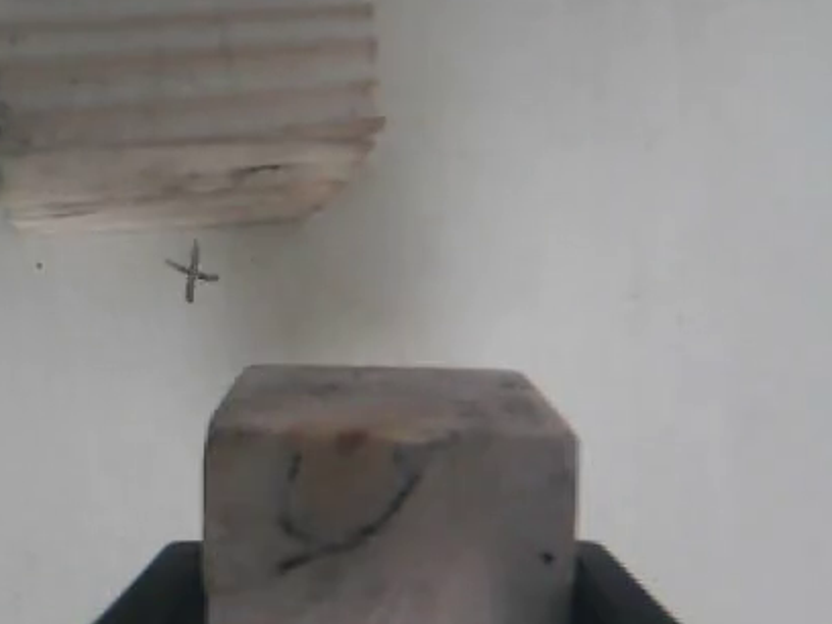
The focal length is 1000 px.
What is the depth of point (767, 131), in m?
0.20
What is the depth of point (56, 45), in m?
0.12
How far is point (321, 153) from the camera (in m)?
0.12
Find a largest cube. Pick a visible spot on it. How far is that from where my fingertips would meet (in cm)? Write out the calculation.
Where the fingertips would meet: at (373, 605), depth ≈ 12.0 cm
Largest cube: at (392, 508), depth ≈ 9.8 cm
Ahead = object depth - fingertip depth = 9.8 - 12.0 = -2.2 cm
Right of the fingertips ≈ 0.2 cm
Down from the fingertips ≈ -1.5 cm
Total distance = √(ahead² + right² + down²) = √((-2.2)² + 0.2² + (-1.5)²) = 2.7 cm
